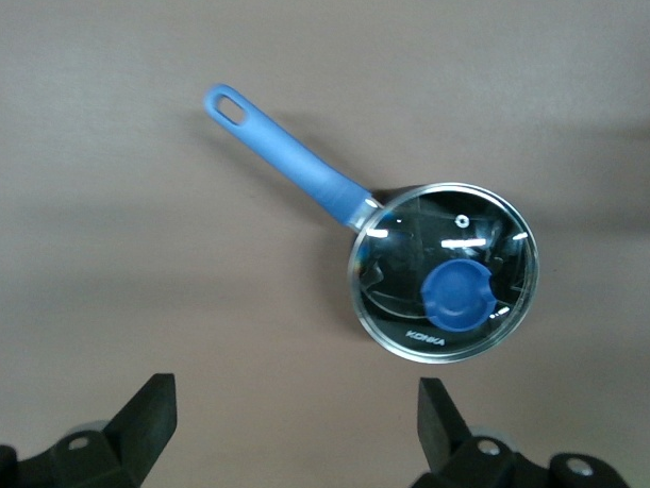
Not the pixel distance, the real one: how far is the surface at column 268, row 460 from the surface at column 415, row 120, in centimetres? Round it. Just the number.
44
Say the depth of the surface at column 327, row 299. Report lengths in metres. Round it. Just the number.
0.47
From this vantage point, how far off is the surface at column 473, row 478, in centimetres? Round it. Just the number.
9
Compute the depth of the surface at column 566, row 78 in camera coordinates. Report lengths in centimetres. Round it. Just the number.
42
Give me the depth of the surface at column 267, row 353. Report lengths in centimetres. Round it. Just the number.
49
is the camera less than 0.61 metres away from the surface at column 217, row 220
yes
